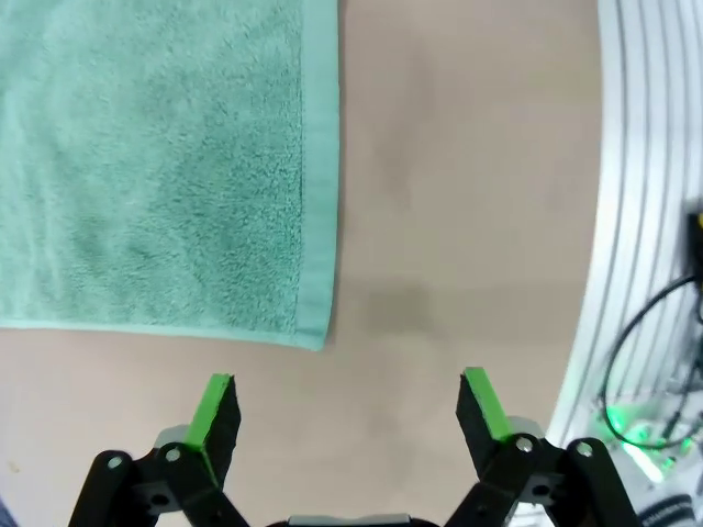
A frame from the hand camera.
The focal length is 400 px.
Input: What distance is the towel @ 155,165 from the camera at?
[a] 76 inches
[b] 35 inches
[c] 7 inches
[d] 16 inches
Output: c
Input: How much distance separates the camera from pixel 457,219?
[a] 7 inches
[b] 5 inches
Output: a
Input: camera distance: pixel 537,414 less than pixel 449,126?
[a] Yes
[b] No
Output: b
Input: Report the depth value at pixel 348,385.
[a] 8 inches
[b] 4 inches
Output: a
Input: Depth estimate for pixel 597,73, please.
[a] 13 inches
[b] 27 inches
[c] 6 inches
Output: c
